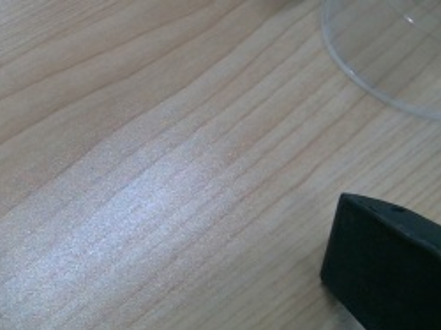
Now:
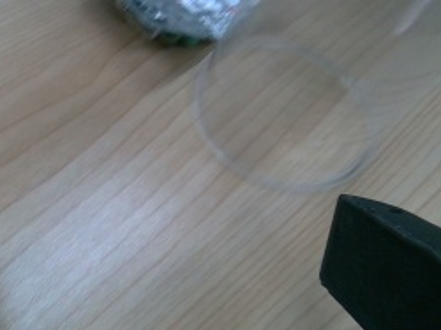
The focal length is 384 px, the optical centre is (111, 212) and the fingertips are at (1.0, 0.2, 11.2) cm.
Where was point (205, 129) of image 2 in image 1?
[338, 55]
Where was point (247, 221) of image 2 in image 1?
[393, 149]
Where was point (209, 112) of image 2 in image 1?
[340, 37]
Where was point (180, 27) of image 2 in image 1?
out of view
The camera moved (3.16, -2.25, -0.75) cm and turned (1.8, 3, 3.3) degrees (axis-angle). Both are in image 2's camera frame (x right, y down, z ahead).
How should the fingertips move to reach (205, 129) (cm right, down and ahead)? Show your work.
Match in image 1: (338, 55)
Lens distortion: small
Corrected for the turn = (338, 55) rotated by (-1.8, -3, -3.3) degrees = (300, 61)
Parallax in x = 300 - 205 = 95 px
Pixels from centre = 300 - 111 = 189 px
Depth = (focal length * move right - pixels from centre * move ahead) / parallax = (384 * 3.16 - 189 * (-0.75)) / 95 = (1213.44 - (-141.75)) / 95 = 1355.19 / 95 = 14.3 cm
Right of the camera = (x - centre x) * depth / focal length = (205 - 111) * 14.3 / 384 = 3.5 cm
Down from the camera = (y - centre y) * depth / focal length = (129 - 212) * 14.3 / 384 = -3.1 cm
Offset = (right, down, depth) - fingertips = (3.5, -3.1, 14.3) - (1.0, 0.2, 11.2) = (2.5, -3.3, 3.1) cm
Would closing now pinch that exact spot? no
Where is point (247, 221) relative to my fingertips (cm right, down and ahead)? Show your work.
Match in image 1: (393, 149)
Lens distortion: small
Corrected for the turn = (393, 149) rotated by (-1.8, -3, -3.3) degrees = (358, 148)
Parallax in x = 358 - 247 = 111 px
Pixels from centre = 358 - 111 = 247 px
Depth = (focal length * move right - pixels from centre * move ahead) / parallax = (384 * 3.16 - 247 * (-0.75)) / 111 = (1213.44 - (-185.25)) / 111 = 1398.69 / 111 = 12.6 cm
Right of the camera = (x - centre x) * depth / focal length = (247 - 111) * 12.6 / 384 = 4.5 cm
Down from the camera = (y - centre y) * depth / focal length = (221 - 212) * 12.6 / 384 = 0.3 cm
Offset = (right, down, depth) - fingertips = (4.5, 0.3, 12.6) - (1.0, 0.2, 11.2) = (3.5, 0.1, 1.4) cm
Would closing now pinch that exact spot? maybe
